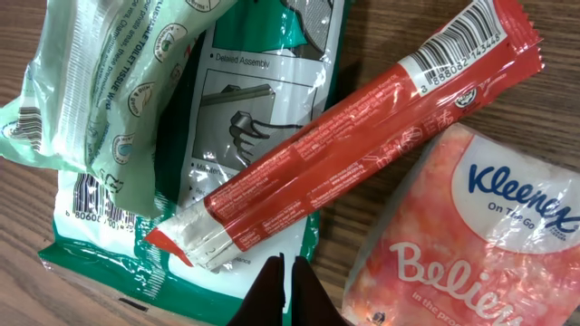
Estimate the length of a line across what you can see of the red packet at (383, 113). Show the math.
True span ≈ 14.9 cm
Endpoints: (168, 251), (529, 21)
Span in the image = sqrt((529 - 168)^2 + (251 - 21)^2) = 428 px
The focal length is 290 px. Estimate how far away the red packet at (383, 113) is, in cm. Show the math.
Depth = focal length * true span / span in the image = 290 * 14.9 / 428 = 10.1 cm
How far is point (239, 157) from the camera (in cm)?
12.0
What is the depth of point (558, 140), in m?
0.10
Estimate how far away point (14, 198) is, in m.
0.18
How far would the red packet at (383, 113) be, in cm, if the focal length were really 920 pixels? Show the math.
Depth = focal length * true span / span in the image = 920 * 14.9 / 428 = 32.0 cm
